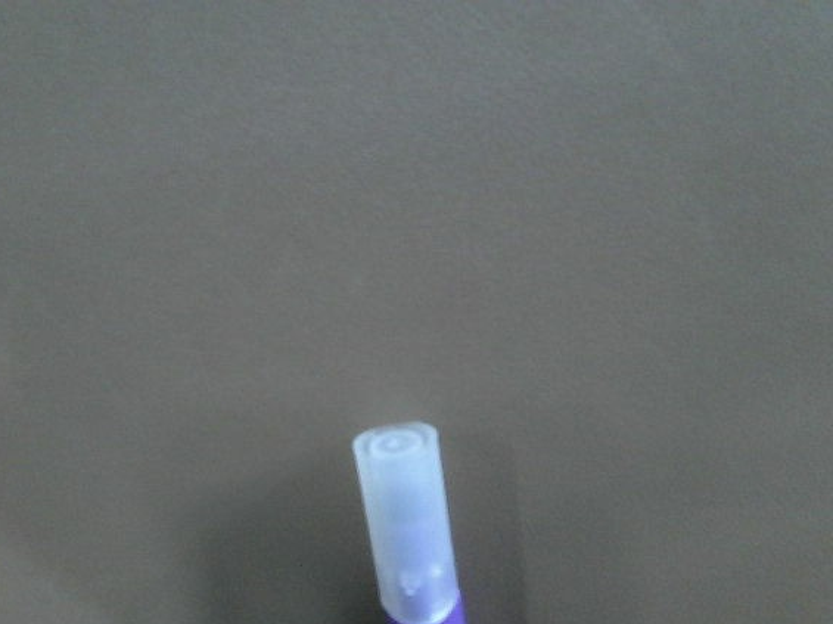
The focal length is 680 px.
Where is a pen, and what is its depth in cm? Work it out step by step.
Pixel: (395, 456)
Endpoints: (376, 574), (453, 563)
Size in pixels = √((453 − 376)² + (574 − 563)²) = 78 px
Physical size ≈ 1.5 cm
Distance = focal length × physical size ÷ size in pixels = 680 × 1.5 ÷ 78 = 13.1 cm
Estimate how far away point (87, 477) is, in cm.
13.8
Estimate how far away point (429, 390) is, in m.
0.128
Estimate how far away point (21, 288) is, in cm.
12.6
